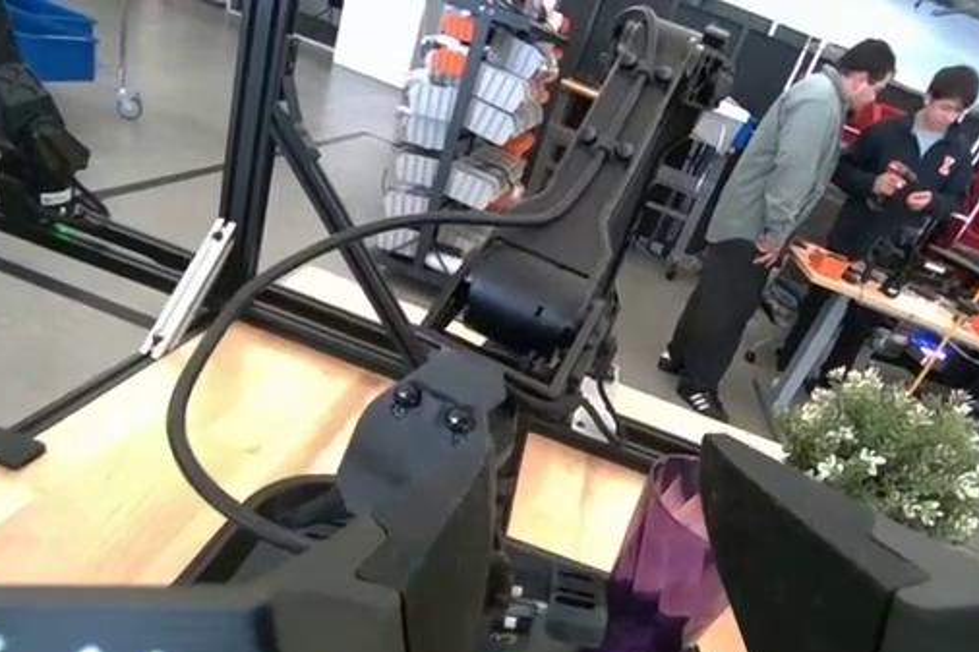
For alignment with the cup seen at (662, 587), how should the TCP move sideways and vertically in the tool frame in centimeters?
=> 7.0 cm to the right and 21.6 cm down should do it.
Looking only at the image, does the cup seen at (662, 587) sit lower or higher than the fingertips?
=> The cup seen at (662, 587) is lower in the image.
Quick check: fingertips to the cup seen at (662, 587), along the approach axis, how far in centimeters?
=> Approximately 22.4 cm.
